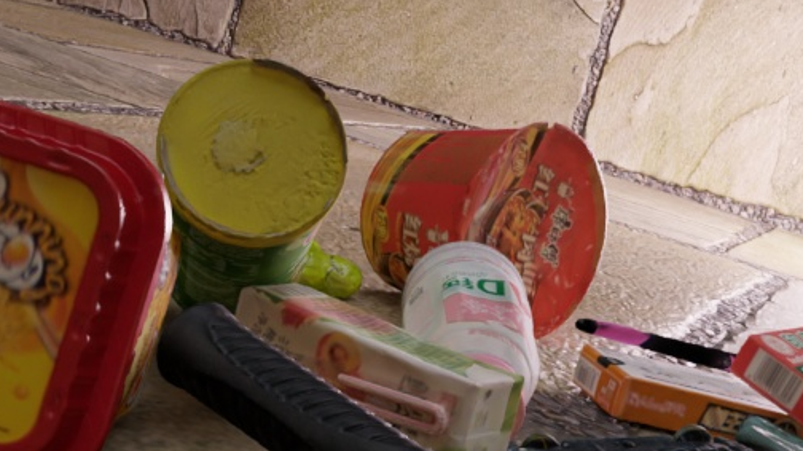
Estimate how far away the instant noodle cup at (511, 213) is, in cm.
93.4
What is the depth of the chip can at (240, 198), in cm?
64.1
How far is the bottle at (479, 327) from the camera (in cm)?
70.5
